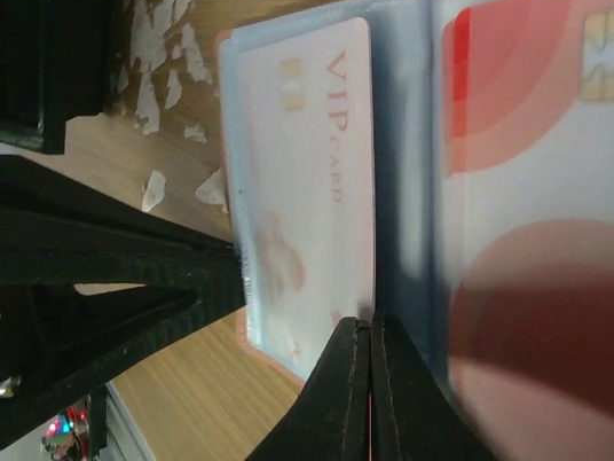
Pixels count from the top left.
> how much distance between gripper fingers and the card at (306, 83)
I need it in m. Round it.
0.06
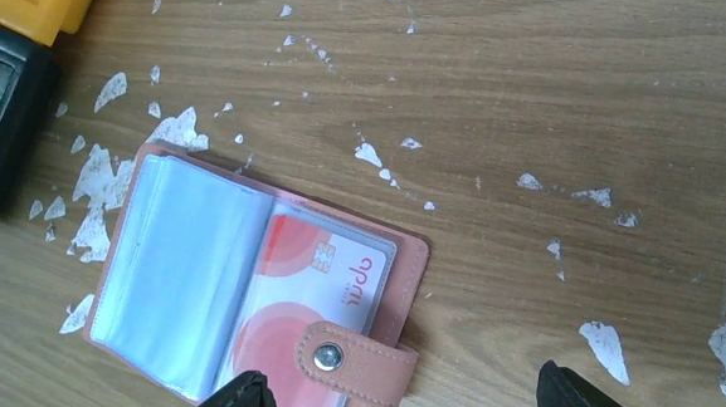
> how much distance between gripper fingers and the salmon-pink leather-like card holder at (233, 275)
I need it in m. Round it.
0.14
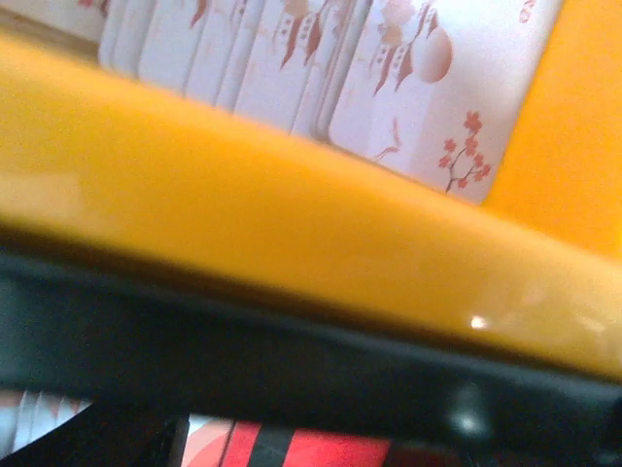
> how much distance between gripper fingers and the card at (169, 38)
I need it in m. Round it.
0.09
